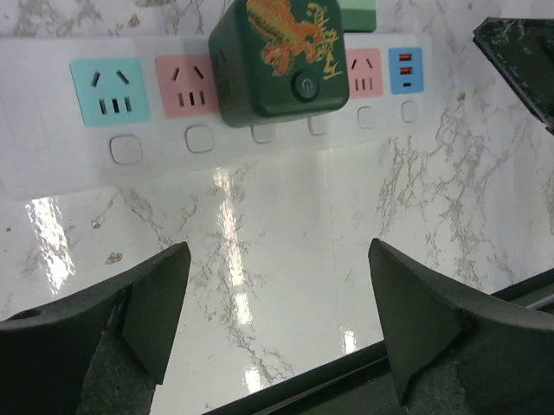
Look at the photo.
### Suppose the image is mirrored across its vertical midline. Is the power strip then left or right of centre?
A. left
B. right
B. right

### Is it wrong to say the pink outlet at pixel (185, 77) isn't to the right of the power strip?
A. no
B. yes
B. yes

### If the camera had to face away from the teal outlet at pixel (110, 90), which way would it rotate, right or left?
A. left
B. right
B. right

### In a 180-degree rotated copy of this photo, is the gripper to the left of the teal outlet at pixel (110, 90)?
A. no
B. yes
B. yes

